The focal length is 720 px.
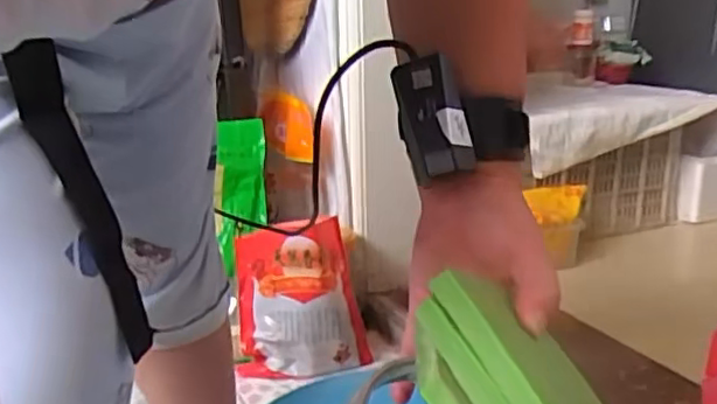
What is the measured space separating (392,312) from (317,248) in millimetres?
294

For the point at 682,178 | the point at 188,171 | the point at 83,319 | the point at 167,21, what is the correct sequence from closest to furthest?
the point at 83,319
the point at 167,21
the point at 188,171
the point at 682,178

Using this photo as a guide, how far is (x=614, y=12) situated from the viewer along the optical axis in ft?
6.739

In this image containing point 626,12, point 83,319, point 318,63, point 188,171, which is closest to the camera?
point 83,319

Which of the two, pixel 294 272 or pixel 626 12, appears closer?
pixel 294 272

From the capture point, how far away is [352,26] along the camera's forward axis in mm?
1288

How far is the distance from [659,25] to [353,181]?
1.214m

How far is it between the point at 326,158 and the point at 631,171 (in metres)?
0.811

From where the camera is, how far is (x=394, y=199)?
139.6cm

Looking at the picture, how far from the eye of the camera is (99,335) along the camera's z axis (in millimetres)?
411

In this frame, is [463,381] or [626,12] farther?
[626,12]

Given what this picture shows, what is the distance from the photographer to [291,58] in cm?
144.5

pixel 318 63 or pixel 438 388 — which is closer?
pixel 438 388

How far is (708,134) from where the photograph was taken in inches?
71.35

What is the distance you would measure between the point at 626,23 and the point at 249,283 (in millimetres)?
1450

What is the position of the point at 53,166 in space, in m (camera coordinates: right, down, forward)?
(-0.175, -0.020, 0.414)

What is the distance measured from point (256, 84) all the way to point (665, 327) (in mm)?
1196

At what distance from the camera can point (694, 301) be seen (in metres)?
1.867

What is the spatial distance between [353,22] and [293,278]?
46.7 cm

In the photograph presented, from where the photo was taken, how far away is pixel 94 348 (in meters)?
0.406

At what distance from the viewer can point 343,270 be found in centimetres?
123.0

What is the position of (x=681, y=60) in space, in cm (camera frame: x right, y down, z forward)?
(89.6, -39.4, 200.0)

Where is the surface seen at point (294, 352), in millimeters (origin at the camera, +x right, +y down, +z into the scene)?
(-106, 250, 1201)
